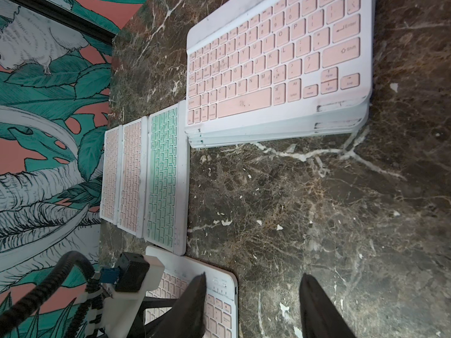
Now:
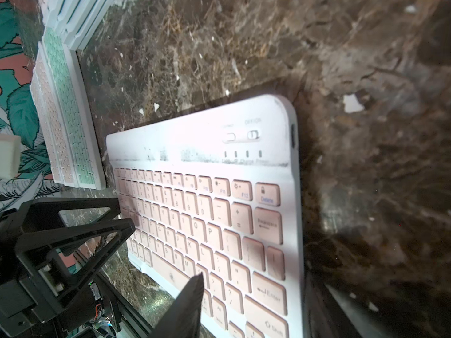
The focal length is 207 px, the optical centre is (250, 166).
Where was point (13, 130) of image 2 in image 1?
[78, 164]
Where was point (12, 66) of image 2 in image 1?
[94, 111]
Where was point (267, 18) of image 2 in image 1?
[405, 233]
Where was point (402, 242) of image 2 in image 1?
out of view
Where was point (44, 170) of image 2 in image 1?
[91, 202]
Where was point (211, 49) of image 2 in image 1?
[351, 223]
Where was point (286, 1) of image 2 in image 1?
[421, 233]
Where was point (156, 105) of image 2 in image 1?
[279, 227]
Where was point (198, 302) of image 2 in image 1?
on the gripper
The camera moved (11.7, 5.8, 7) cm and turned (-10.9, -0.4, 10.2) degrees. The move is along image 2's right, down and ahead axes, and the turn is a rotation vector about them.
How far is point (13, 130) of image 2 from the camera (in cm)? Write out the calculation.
Match in image 1: (78, 164)
Lens distortion: small
Corrected for the turn = (78, 164) rotated by (10.9, 0.4, -10.2) degrees = (78, 155)
Shift in x = 78 - 13 = 65 px
Pixels from centre = 78 - 250 = -172 px
Depth = (focal length · move right - pixels from centre · move ahead) / shift = (207 · 11.7 - (-172) · 7) / 65 = (2421.9 - (-1204)) / 65 = 3625.9 / 65 = 55.8 cm
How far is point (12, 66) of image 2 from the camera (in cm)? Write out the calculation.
Match in image 1: (94, 111)
Lens distortion: small, but non-square pixels can throw off triangulation
Depth by eye ≈ 55.5 cm
